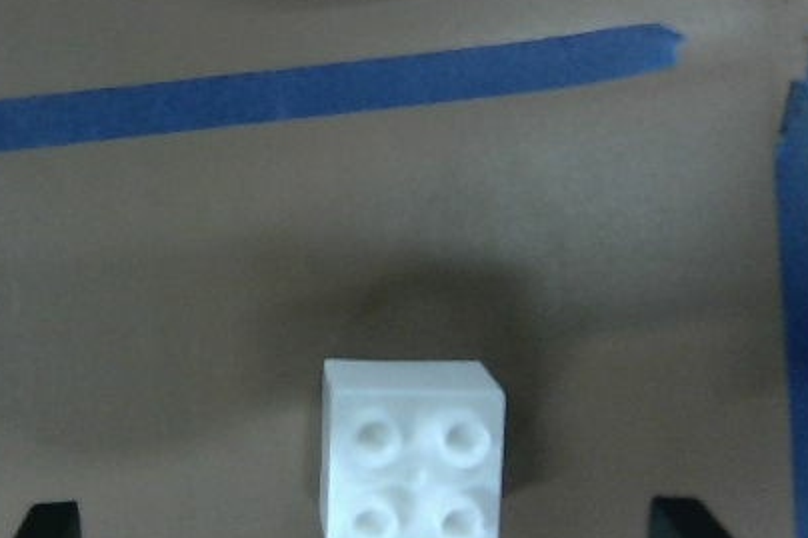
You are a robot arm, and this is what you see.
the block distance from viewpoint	17.2 centimetres.
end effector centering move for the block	Right by 0.9 centimetres and up by 1.0 centimetres.
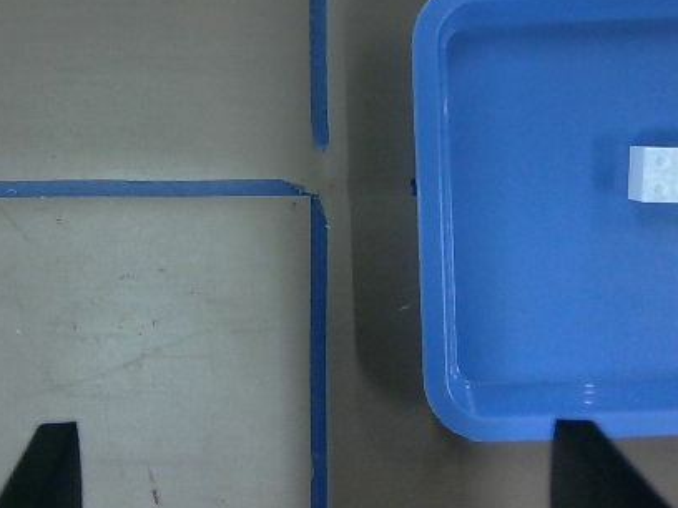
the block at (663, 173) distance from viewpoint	44.2 centimetres.
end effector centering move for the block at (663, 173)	Right by 21.7 centimetres and up by 1.3 centimetres.
